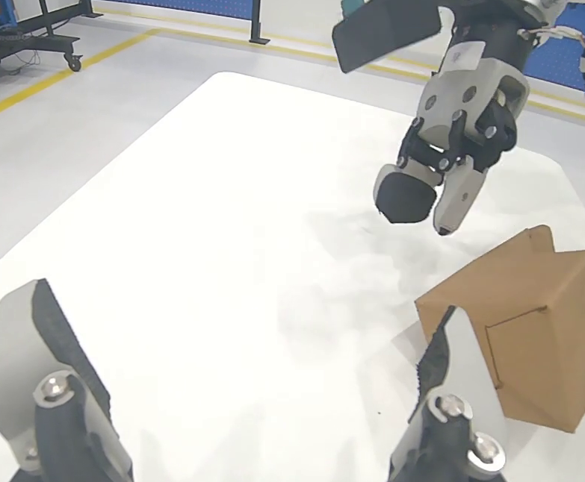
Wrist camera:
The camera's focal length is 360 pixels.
Q: Identify the one closer to the camera: the point at x=515, y=83 or the point at x=339, y=469.
A) the point at x=515, y=83
B) the point at x=339, y=469
A: B)
Q: Which would the camera see as farther away: the point at x=216, y=287 or the point at x=368, y=19?
A) the point at x=368, y=19
B) the point at x=216, y=287
A: B)
Q: The point at x=534, y=84 and the point at x=215, y=189: which of them is farther from the lens?
A) the point at x=534, y=84
B) the point at x=215, y=189
A: A)
Q: What distance is there between the point at x=215, y=189 and the point at x=216, y=287?
A) 219 millimeters
B) 141 millimeters
C) 91 millimeters
A: B)
Q: distance from camera to the point at x=397, y=272?
A) 351 millimeters
B) 527 millimeters
A: A)
Q: Distance from the point at x=515, y=83 to the point at x=397, y=272?
A) 114 millimeters
B) 170 millimeters
A: B)
